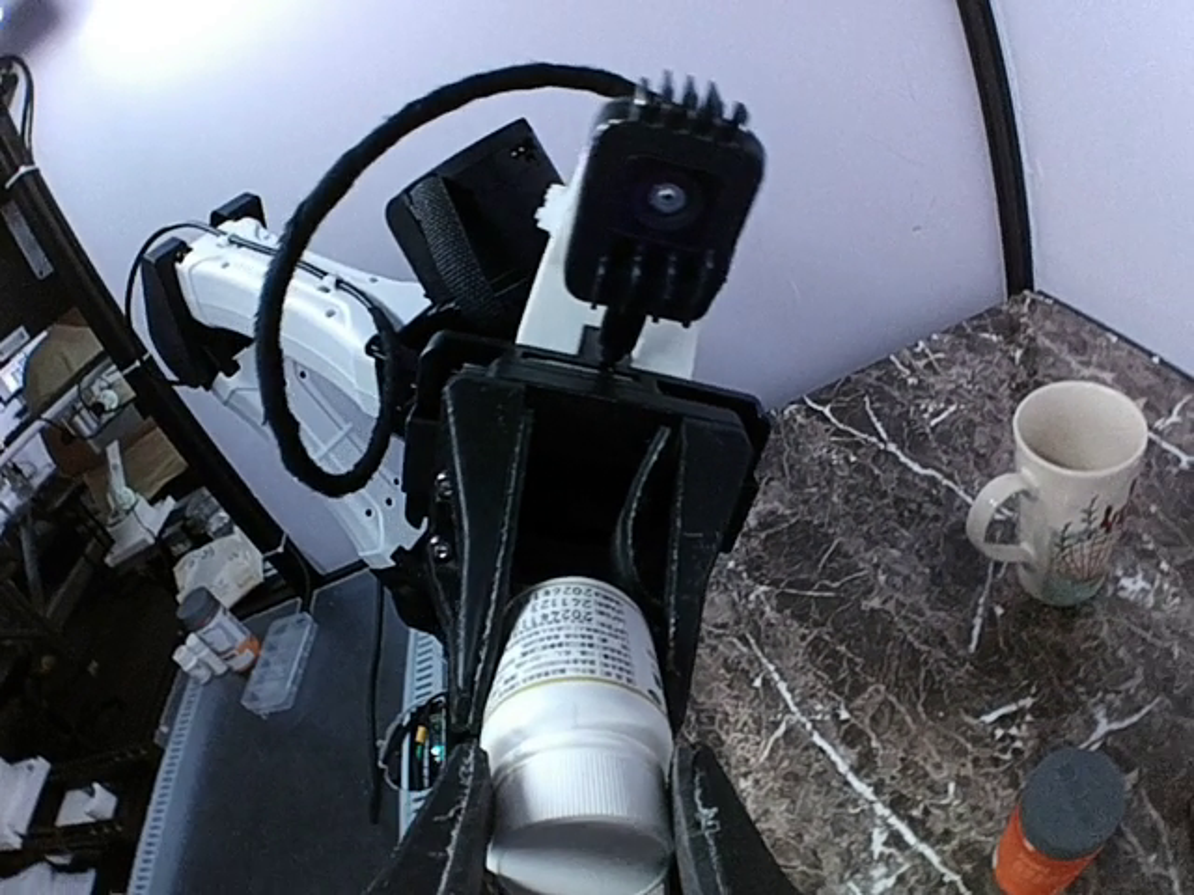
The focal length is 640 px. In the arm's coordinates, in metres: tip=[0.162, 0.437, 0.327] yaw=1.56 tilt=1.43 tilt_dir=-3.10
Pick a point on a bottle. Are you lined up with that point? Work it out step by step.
Bottle: pixel (1068, 815)
Where the gripper would land if it went straight down: (581, 772)
Gap right in the image ≈ 0.150 m
Gap up in the image ≈ 0.020 m (measured in the arm's xy plane; from this camera angle, the point appears below the landing spot)
Image right, in the arm's axes = (cos(yaw), sin(yaw)) = (cos(1.56), sin(1.56)) = (0.011, 1.000)
Image up, in the arm's axes = (-sin(yaw), cos(yaw)) = (-1.000, 0.011)
Move = gap right * image right + gap up * image up = 0.150 * (0.011, 1.000) + 0.020 * (-1.000, 0.011) = (-0.018, 0.150) m
Goal = tip + move = (0.162, 0.437) + (-0.018, 0.150) = (0.144, 0.587) m
Length of the move = sqrt((-0.018)^2 + 0.150^2) = 0.151 m
Lined up (within 0.02 m)? 0.151 >= 0.02, so no
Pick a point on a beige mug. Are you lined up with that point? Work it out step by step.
Beige mug: pixel (1079, 433)
Where the gripper would land if it went straight down: (581, 772)
Gap right in the image ≈ 0.284 m
Gap up in the image ≈ 0.239 m
Image right, in the arm's axes = (cos(yaw), sin(yaw)) = (cos(1.56), sin(1.56)) = (0.011, 1.000)
Image up, in the arm's axes = (-sin(yaw), cos(yaw)) = (-1.000, 0.011)
Move = gap right * image right + gap up * image up = 0.284 * (0.011, 1.000) + 0.239 * (-1.000, 0.011) = (-0.236, 0.287) m
Goal = tip + move = (0.162, 0.437) + (-0.236, 0.287) = (-0.074, 0.724) m
Length of the move = sqrt((-0.236)^2 + 0.287^2) = 0.372 m
Lined up (within 0.02 m)? 0.372 >= 0.02, so no
